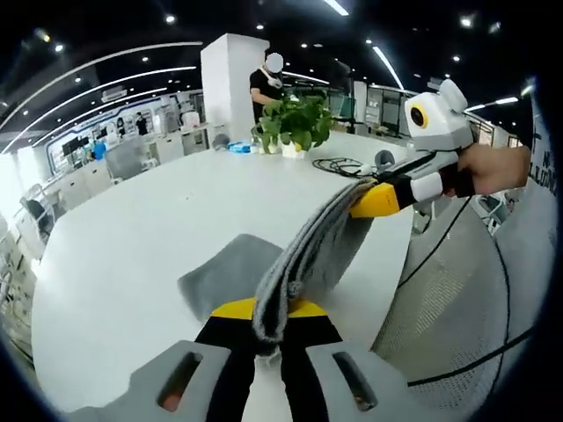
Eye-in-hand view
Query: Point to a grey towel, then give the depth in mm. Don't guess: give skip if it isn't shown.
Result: (x=299, y=255), 125 millimetres
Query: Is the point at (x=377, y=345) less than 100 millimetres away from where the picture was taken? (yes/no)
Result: no
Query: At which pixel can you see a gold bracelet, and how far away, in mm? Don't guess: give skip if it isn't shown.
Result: skip
